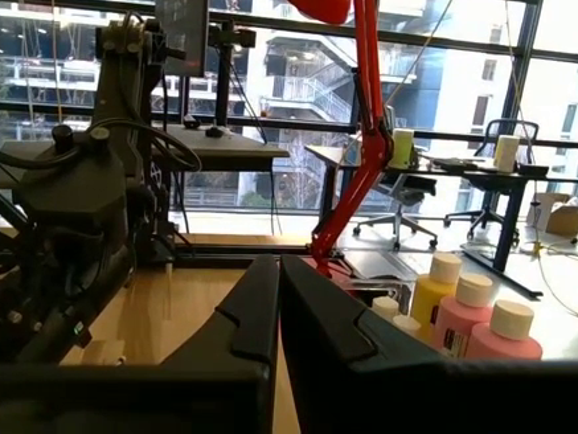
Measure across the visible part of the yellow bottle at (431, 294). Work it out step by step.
Real span: about 7.5 cm
Edges: (418, 320), (452, 254)
Span in the image = sqrt((452 - 418)^2 + (320 - 254)^2) = 74 px
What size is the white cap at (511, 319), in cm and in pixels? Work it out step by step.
Real span: about 2.7 cm
Edges: (507, 338), (515, 303)
Span in the image = sqrt((515 - 507)^2 + (338 - 303)^2) = 36 px
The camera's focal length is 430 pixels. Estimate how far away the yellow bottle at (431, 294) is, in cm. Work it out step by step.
Depth = focal length * real span / span in the image = 430 * 7.5 / 74 = 43.6 cm
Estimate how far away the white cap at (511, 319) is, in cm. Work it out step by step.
Depth = focal length * real span / span in the image = 430 * 2.7 / 36 = 32.2 cm
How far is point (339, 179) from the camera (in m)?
2.746
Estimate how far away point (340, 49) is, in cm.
347.2
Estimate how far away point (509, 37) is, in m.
3.630
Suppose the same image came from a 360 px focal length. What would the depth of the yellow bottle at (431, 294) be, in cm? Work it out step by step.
Depth = focal length * real span / span in the image = 360 * 7.5 / 74 = 36.5 cm
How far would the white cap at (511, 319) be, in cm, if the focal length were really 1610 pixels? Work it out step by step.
Depth = focal length * real span / span in the image = 1610 * 2.7 / 36 = 120.8 cm
